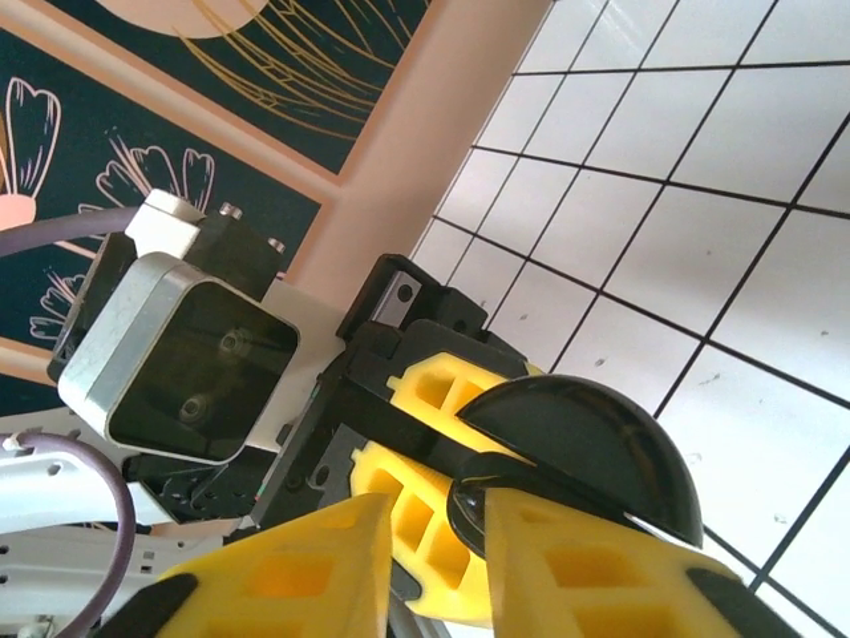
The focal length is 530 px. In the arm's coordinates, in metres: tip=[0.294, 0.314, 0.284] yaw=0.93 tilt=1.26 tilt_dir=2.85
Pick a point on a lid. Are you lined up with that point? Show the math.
Lid: at (598, 439)
Going straight down, the gripper lands at: (484, 531)
Error right in the image ≈ 0.028 m
Error up in the image ≈ 0.008 m
Image right, in the arm's axes = (cos(yaw), sin(yaw)) = (cos(0.93), sin(0.93)) = (0.598, 0.802)
Image up, in the arm's axes = (-sin(yaw), cos(yaw)) = (-0.802, 0.598)
Move = error right × image right + error up × image up = 0.028 × (0.598, 0.802) + 0.008 × (-0.802, 0.598) = (0.010, 0.027) m
Target = tip + move = (0.294, 0.314) + (0.010, 0.027) = (0.304, 0.341) m
Length of the move = √(0.010² + 0.027²) = 0.029 m
Lined up (within 0.02 m)? 0.029 ≥ 0.02, so no
